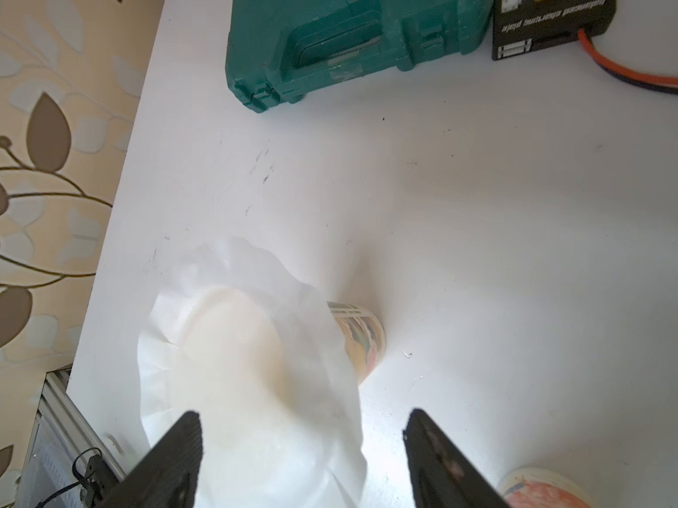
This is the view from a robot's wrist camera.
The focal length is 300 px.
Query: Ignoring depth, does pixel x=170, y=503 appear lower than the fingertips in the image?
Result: Yep.
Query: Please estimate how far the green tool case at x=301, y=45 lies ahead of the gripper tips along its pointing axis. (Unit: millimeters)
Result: Something like 292 millimeters.
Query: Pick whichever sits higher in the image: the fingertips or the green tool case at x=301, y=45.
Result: The green tool case at x=301, y=45 is higher in the image.
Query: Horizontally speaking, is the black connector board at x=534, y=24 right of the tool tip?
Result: Yep
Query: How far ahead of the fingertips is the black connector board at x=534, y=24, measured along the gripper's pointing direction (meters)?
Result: Looks like 0.203 meters.
